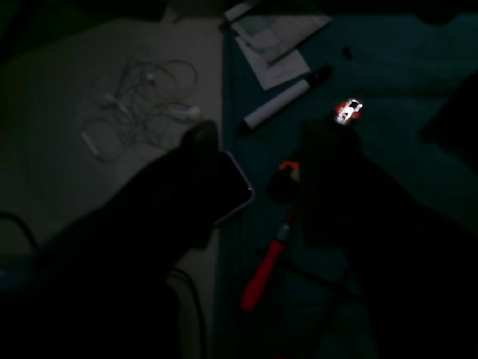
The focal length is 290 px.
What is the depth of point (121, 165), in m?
0.351
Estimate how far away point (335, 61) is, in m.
0.398
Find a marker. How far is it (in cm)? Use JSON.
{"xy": [320, 75], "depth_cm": 38.4}
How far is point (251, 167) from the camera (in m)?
0.358
